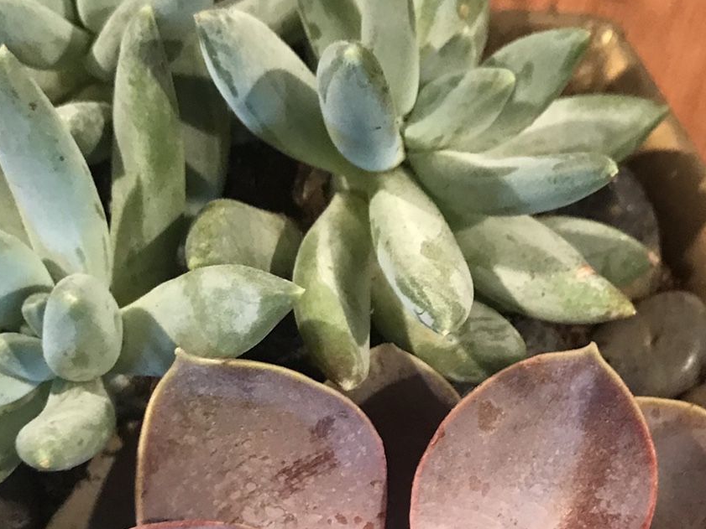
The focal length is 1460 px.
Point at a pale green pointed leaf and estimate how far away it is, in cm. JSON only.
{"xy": [143, 163], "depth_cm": 23.1}
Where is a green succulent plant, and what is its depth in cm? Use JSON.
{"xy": [424, 130], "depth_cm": 23.4}
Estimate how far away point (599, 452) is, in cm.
20.4
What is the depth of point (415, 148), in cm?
23.8
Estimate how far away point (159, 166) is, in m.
0.23
